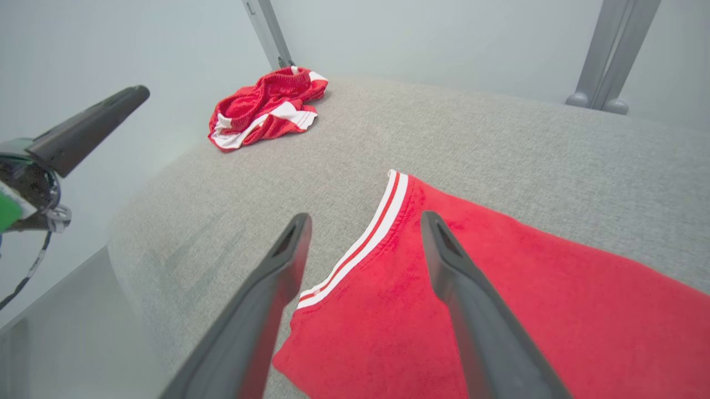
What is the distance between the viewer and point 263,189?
1.093ft

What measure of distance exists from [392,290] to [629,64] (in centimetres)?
60.9

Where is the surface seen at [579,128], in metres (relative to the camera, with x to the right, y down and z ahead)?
(0.243, -0.076, 0.289)

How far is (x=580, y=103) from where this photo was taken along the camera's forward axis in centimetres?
54.1

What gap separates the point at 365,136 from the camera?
351 millimetres

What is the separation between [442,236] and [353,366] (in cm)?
12.2

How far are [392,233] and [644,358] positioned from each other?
15.4 centimetres

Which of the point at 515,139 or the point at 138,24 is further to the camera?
the point at 138,24

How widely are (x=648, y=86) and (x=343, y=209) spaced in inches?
23.52

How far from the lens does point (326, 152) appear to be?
1.139 feet

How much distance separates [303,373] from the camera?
0.179 metres

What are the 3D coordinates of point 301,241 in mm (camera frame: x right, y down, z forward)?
(-18, 15, 93)

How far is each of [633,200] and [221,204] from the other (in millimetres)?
409

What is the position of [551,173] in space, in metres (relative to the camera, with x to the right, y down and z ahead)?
(0.179, -0.023, 0.246)

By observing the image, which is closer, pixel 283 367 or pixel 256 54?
pixel 283 367

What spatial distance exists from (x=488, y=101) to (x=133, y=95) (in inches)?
15.16

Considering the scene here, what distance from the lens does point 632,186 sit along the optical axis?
0.721ft

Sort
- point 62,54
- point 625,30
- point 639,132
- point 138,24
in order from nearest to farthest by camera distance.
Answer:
1. point 639,132
2. point 625,30
3. point 62,54
4. point 138,24

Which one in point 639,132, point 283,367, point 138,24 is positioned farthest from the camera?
point 138,24

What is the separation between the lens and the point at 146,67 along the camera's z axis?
719 millimetres

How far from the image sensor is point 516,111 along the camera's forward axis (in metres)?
0.332

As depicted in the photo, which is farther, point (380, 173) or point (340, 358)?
point (380, 173)

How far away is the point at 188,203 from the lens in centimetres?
36.3
